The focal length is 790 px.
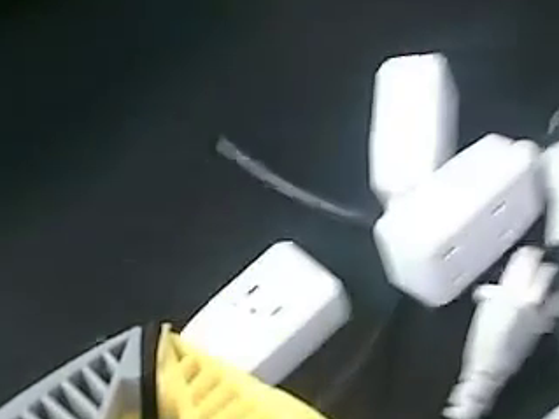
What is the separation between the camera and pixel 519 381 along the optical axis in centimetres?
23.6

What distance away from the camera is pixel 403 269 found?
251 mm

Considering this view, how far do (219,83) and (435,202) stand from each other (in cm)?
12.6

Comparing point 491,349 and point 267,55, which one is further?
point 267,55

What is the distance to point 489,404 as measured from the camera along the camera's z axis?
9.24 inches

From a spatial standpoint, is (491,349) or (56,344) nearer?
(491,349)

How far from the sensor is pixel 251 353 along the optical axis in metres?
0.248

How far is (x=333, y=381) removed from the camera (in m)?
0.250

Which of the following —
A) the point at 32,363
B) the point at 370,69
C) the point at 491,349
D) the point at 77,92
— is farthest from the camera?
the point at 77,92

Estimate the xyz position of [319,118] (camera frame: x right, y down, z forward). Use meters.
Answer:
(0.015, -0.035, 0.312)

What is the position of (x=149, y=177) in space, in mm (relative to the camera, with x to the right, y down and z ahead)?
(-52, -13, 318)

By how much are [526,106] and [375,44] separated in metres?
0.067

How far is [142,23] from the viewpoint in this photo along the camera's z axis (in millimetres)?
376

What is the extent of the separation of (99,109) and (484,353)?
199 mm

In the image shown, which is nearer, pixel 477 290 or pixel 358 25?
pixel 477 290

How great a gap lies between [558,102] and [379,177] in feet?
0.224

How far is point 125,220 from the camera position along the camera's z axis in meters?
0.309

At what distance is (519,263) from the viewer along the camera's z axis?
0.247 metres

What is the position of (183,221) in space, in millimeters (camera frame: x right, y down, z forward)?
(-37, 5, 301)

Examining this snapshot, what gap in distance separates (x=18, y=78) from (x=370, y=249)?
205 mm

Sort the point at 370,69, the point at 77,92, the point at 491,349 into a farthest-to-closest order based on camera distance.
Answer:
the point at 77,92 > the point at 370,69 > the point at 491,349

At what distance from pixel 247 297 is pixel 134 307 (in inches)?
1.95

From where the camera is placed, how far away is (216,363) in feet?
0.380
